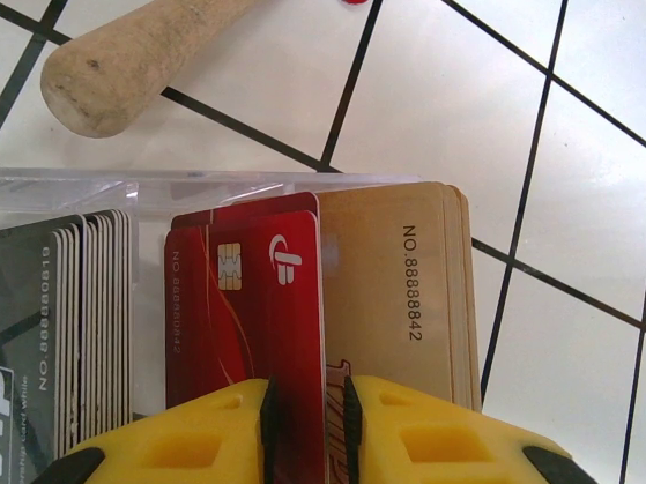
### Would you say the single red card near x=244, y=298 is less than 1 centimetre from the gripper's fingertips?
No.

